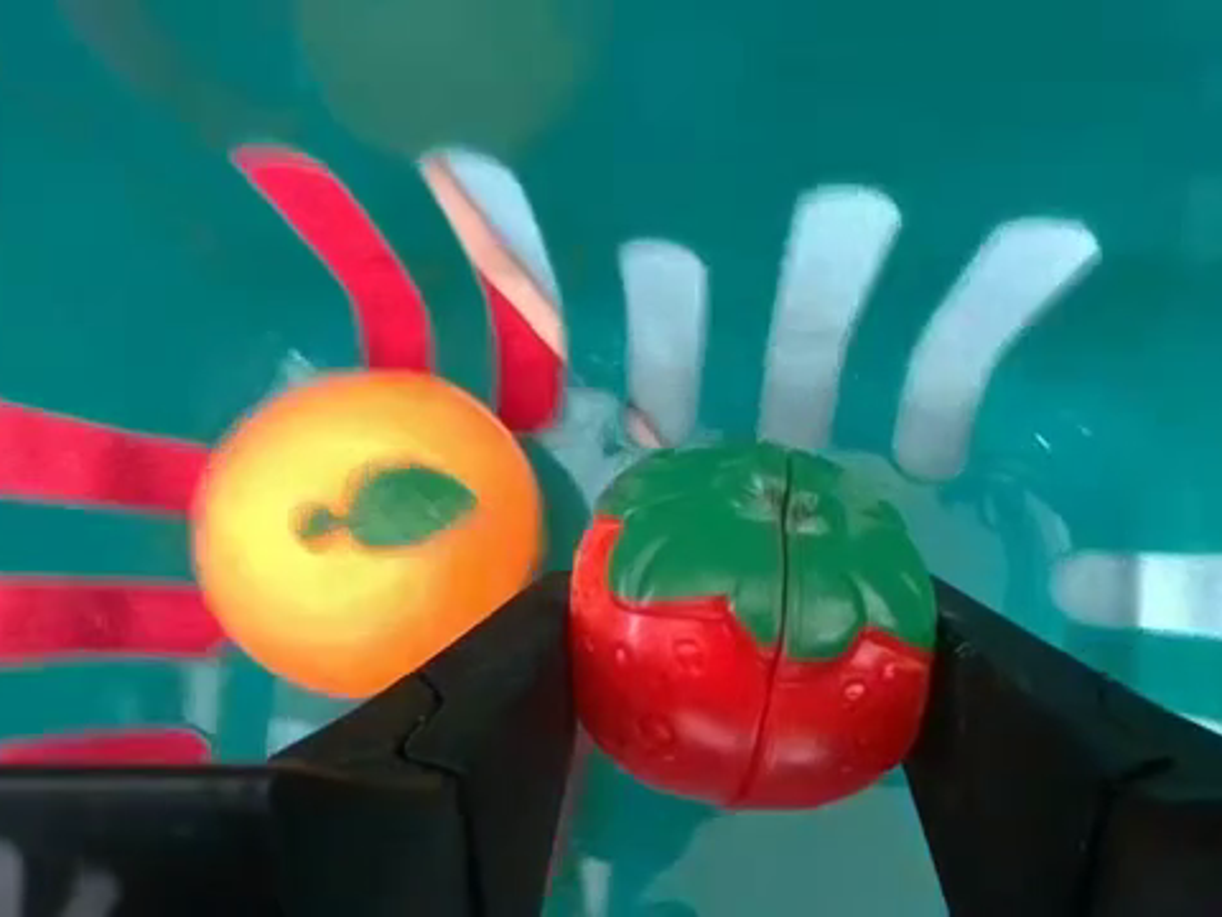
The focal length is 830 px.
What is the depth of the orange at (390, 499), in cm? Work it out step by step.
Real size ≈ 5.0 cm
Edges: (222, 622), (496, 423)
Apparent size = √((496 - 222)² + (622 - 423)²) = 339 px
Depth = focal length · real size / apparent size = 830 · 5.0 / 339 = 12.2 cm
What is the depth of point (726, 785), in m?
0.085
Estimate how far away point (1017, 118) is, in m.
0.088
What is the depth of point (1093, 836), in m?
0.061
